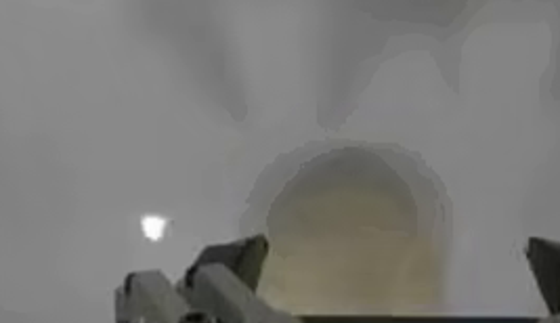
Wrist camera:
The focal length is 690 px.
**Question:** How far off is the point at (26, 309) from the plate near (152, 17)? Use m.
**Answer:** As the crow flies, the plate near (152, 17) to the point at (26, 309) is 0.127 m.

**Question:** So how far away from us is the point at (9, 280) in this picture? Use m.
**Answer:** Measured from the camera, the point at (9, 280) is 0.294 m away.

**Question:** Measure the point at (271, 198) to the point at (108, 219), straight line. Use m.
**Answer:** The straight-line distance between the point at (271, 198) and the point at (108, 219) is 0.066 m.

